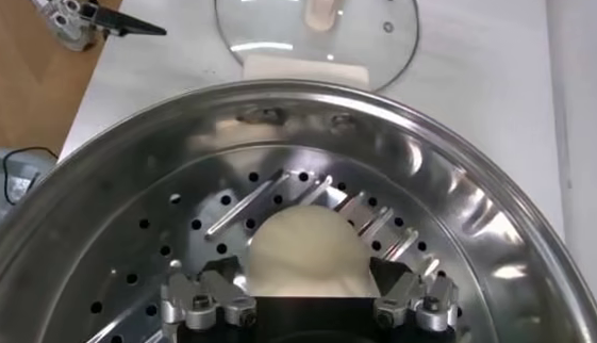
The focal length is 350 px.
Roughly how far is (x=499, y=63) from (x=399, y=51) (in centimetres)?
15.0

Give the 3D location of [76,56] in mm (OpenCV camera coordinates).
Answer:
(-784, -402, 1204)

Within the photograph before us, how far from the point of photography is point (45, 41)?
3.968 ft

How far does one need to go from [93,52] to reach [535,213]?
141.2 cm

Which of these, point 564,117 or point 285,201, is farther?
point 564,117

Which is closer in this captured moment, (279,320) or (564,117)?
(279,320)

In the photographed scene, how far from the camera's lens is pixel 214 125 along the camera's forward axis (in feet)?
0.664

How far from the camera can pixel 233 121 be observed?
20.7 cm

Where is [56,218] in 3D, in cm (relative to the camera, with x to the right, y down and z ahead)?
(-11.9, 2.3, 16.6)

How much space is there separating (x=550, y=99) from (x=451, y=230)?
394mm

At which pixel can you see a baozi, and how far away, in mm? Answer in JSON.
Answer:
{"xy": [300, 245], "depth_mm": 225}

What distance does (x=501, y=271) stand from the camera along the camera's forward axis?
0.660ft

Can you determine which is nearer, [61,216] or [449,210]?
[61,216]

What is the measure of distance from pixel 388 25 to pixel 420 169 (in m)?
0.342

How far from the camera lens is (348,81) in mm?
221

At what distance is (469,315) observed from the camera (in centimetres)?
21.9

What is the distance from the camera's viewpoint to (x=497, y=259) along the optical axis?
0.665ft

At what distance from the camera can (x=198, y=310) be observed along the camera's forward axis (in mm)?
137
